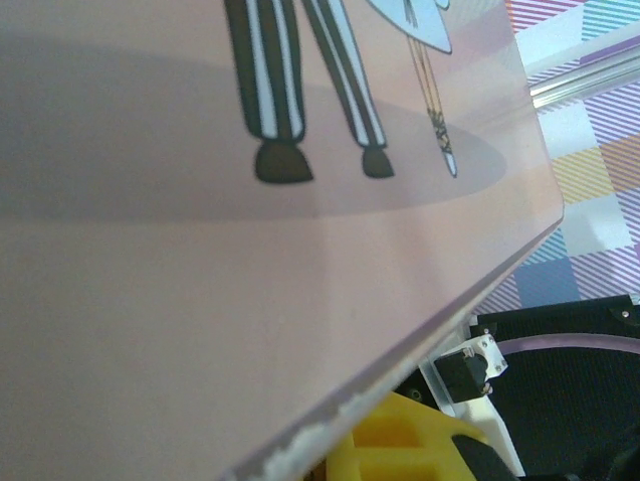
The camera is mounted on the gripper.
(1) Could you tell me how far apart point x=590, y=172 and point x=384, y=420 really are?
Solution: ~29.3 in
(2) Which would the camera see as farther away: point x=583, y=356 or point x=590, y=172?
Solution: Point x=590, y=172
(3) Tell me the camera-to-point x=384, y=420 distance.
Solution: ~2.7 in
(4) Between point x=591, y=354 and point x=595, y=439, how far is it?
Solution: ~3.8 in
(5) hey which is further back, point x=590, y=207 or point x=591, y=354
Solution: Point x=590, y=207
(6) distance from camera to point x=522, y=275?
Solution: ~26.4 in
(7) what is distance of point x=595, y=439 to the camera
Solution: ~18.1 in
